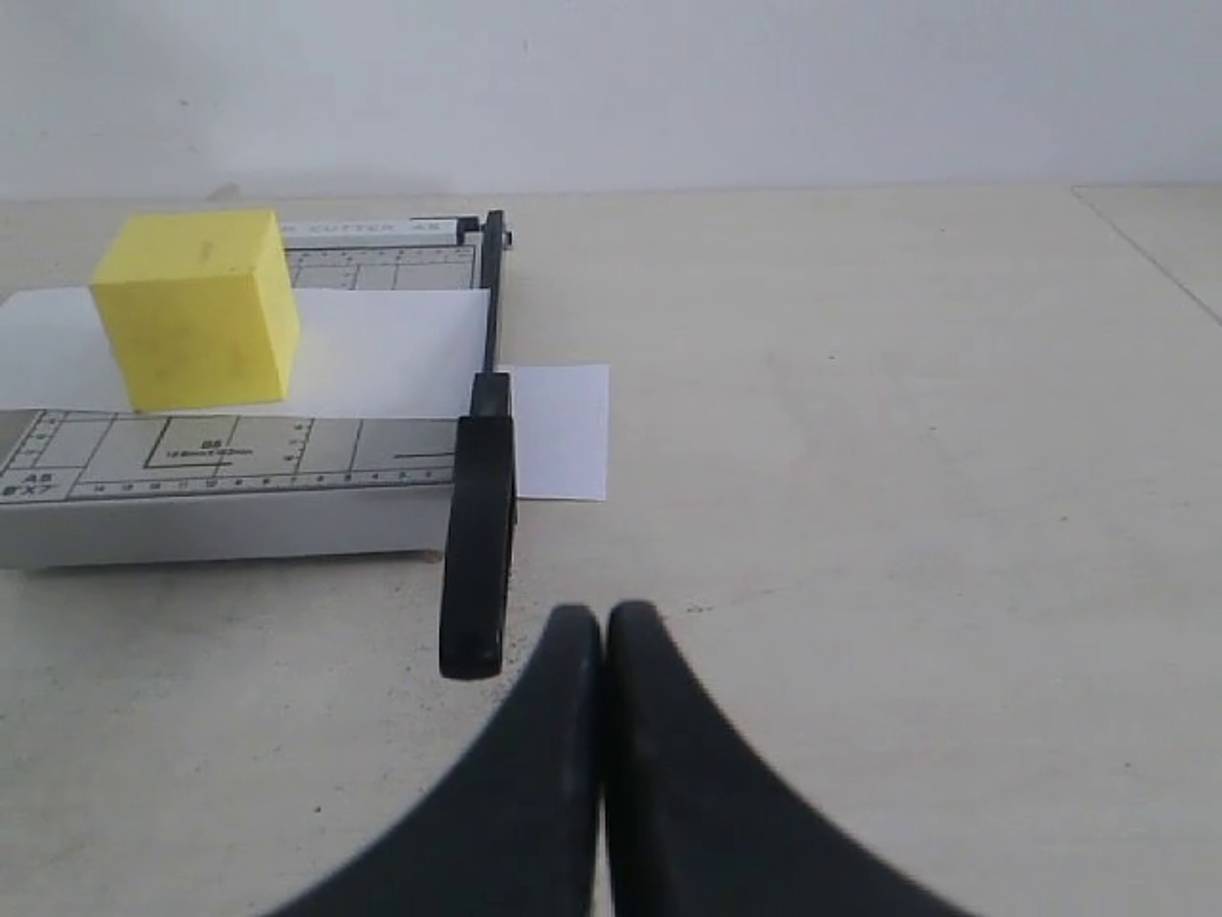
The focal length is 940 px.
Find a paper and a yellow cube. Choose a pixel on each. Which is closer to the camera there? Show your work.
Paper: at (384, 354), depth ~ 42.7 cm
Yellow cube: at (193, 291), depth ~ 36.2 cm
Depths: 36.2 < 42.7
Answer: yellow cube
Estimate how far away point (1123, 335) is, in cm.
51.0
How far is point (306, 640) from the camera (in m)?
0.344
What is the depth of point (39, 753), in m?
0.306
